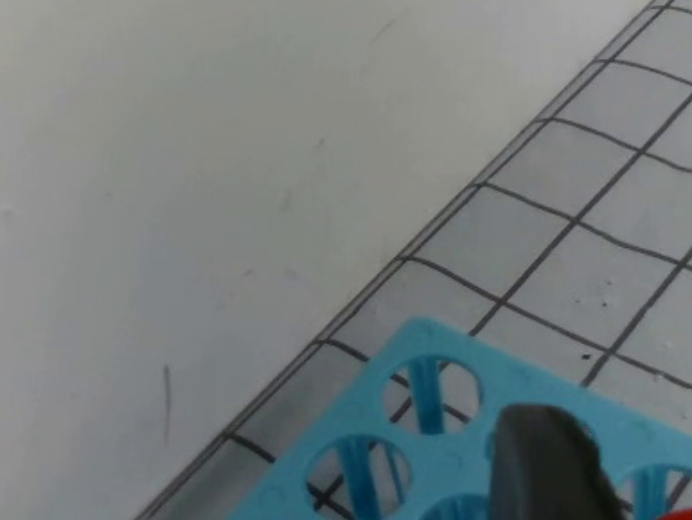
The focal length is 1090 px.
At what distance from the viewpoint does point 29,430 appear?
0.313 m

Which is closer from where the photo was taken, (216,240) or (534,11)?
(216,240)

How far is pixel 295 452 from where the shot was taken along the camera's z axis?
0.302m

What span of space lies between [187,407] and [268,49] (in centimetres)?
12.1

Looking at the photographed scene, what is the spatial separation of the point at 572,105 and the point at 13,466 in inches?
11.82

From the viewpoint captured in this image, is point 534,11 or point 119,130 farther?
point 534,11

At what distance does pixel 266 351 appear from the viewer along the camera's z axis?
0.384 m

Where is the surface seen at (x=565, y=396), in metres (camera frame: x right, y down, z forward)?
(0.059, 0.037, 0.300)

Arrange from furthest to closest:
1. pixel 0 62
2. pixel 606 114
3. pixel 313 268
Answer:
pixel 606 114
pixel 313 268
pixel 0 62

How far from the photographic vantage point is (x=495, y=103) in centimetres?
46.0

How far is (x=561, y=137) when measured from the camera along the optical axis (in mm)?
484

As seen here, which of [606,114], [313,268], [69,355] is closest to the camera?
[69,355]

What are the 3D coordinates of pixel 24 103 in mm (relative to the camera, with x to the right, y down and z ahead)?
(-81, -39, 269)

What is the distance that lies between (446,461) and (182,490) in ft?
0.328

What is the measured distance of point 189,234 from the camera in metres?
0.335

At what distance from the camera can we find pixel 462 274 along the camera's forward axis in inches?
16.59

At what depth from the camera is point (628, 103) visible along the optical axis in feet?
1.631

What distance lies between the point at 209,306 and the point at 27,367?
7.0 cm

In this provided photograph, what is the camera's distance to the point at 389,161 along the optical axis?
40.9 centimetres

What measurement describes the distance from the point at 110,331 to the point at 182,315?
2.9 cm

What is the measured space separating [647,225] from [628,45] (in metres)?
0.124

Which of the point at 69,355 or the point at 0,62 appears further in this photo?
the point at 69,355

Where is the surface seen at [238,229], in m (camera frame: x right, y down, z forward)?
(-0.035, -0.010, 0.353)
